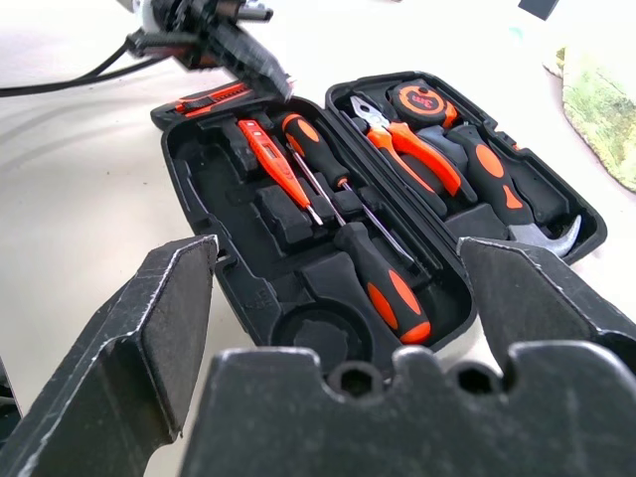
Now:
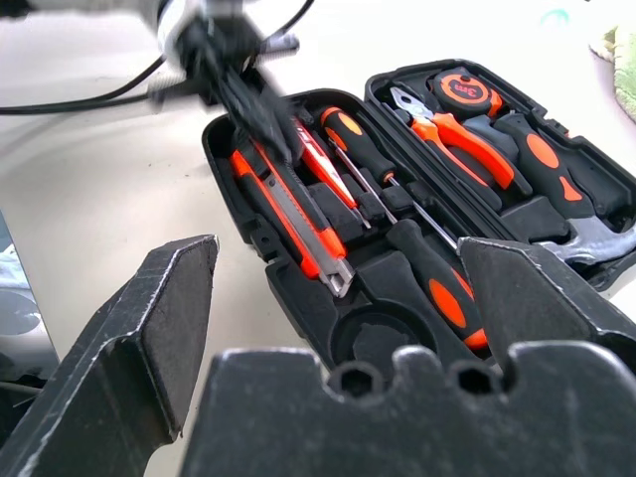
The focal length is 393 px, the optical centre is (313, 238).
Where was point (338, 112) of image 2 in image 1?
[298, 119]
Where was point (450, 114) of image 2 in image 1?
[405, 124]
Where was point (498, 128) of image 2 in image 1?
[450, 138]
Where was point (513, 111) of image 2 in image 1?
[466, 123]
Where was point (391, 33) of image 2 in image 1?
[358, 44]
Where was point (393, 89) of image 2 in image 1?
[353, 98]
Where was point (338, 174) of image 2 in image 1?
[293, 177]
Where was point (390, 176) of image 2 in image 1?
[343, 181]
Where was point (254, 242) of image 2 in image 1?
hidden
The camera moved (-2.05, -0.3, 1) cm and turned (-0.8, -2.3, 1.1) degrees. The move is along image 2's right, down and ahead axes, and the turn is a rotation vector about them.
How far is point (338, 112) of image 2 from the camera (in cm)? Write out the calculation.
Match in image 1: (298, 119)
Lens distortion: small
Without the rotation = (298, 119) rotated by (0.8, 2.3, -1.1) degrees = (311, 113)
Shift in x = 311 − 338 = -27 px
Pixels from centre = 311 − 313 = -2 px
Depth = (focal length × move right − pixels from centre × move ahead) ÷ shift = (393 × (-2.05) − (-2) × 1) ÷ (-27) = (-805.65 − (-2)) ÷ (-27) = -803.65 ÷ (-27) = 29.8 cm
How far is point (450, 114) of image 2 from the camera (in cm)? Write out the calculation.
Match in image 1: (405, 124)
Lens distortion: small
Without the rotation = (405, 124) rotated by (0.8, 2.3, -1.1) degrees = (420, 115)
Shift in x = 420 − 450 = -30 px
Pixels from centre = 420 − 313 = 107 px
Depth = (focal length × move right − pixels from centre × move ahead) ÷ shift = (393 × (-2.05) − 107 × 1) ÷ (-30) = (-805.65 − 107) ÷ (-30) = -912.65 ÷ (-30) = 30.4 cm
